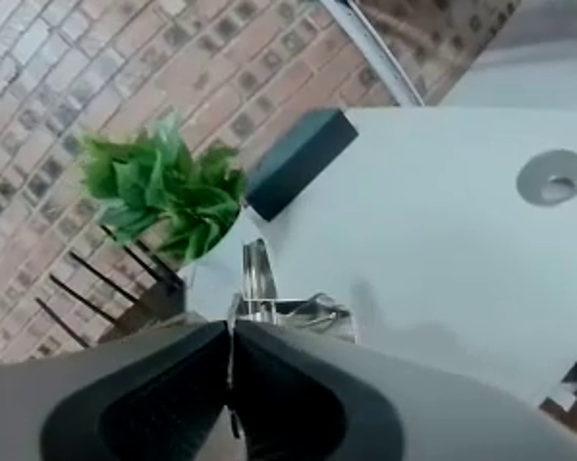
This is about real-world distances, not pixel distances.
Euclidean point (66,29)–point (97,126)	0.23 m
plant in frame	Yes
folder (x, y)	Not in the image
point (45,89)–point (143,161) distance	0.46 m
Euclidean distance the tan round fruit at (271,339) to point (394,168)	Not in this picture
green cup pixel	Can't see any green cup
